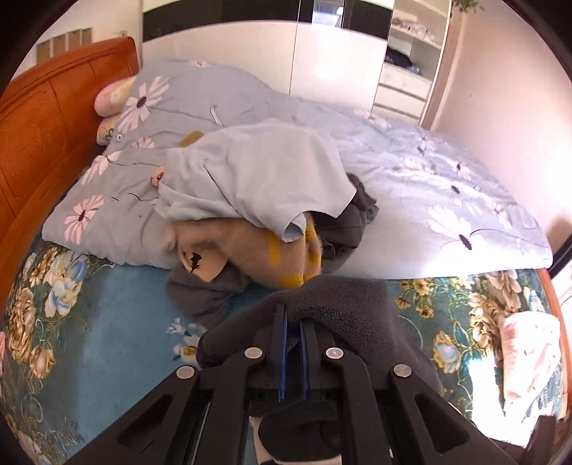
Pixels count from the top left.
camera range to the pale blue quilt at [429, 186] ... 52.9 cm
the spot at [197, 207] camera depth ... 25.8 cm
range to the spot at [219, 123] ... 57.7 cm
